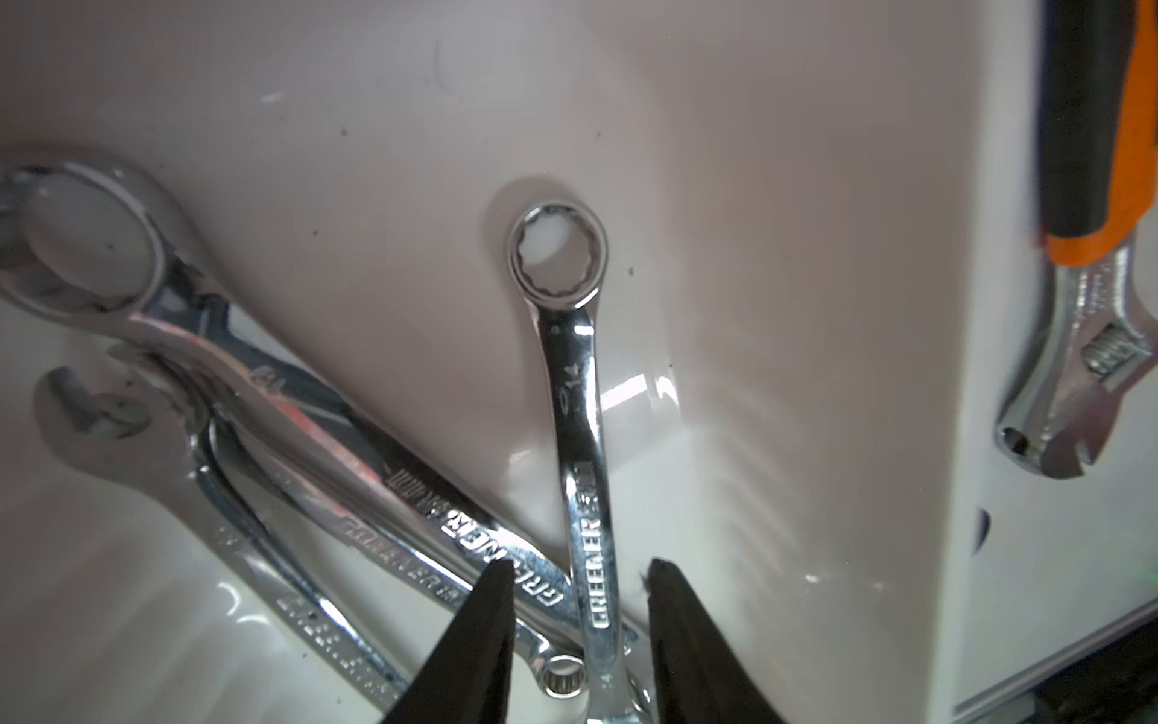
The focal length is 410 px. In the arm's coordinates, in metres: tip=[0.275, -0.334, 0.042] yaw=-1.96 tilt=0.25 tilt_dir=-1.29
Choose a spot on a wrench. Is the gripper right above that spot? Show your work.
Wrench: pixel (579, 438)
Going straight down, the gripper lands at: (566, 529)
Gap right in the picture: about 0.003 m
Gap up in the picture: about 0.026 m
Picture right, in the arm's axes = (cos(yaw), sin(yaw)) = (cos(-1.96), sin(-1.96)) = (-0.379, -0.925)
Picture up, in the arm's axes = (-sin(yaw), cos(yaw)) = (0.925, -0.379)
Move = gap right * picture right + gap up * picture up = 0.003 * (-0.379, -0.925) + 0.026 * (0.925, -0.379) = (0.023, -0.013) m
Goal = tip + move = (0.275, -0.334) + (0.023, -0.013) = (0.298, -0.347) m
Distance to move = sqrt(0.023^2 + (-0.013)^2) = 0.026 m
Lined up (within 0.02 m)? 0.026 >= 0.02, so no
